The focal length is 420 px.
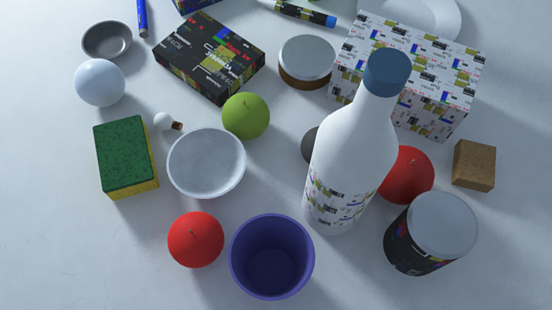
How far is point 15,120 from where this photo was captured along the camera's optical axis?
0.60 meters

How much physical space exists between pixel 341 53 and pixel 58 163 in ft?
1.35

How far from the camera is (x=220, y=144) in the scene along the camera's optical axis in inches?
22.59

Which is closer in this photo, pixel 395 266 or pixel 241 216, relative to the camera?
pixel 395 266

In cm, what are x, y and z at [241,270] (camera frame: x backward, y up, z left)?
(-47.1, -12.9, 3.9)

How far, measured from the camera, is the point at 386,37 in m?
0.57

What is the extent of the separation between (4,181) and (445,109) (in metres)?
0.58

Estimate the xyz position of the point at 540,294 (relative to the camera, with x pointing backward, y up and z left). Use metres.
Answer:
(-0.511, -0.170, -0.321)

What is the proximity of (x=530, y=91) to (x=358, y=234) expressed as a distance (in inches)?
13.98

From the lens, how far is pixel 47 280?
1.671ft

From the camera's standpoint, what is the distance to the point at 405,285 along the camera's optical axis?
513 millimetres

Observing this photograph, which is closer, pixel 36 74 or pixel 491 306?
pixel 491 306

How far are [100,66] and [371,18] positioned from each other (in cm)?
37.4

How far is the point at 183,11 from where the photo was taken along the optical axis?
2.247ft

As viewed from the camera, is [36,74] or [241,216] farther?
[36,74]

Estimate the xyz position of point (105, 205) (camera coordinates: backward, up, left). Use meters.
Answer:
(-0.551, -0.066, 0.223)

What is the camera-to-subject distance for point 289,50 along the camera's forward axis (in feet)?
2.04

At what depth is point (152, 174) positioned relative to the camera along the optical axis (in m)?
0.53

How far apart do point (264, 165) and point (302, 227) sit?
157mm

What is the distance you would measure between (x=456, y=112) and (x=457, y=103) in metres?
0.01

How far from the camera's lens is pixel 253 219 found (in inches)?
17.51
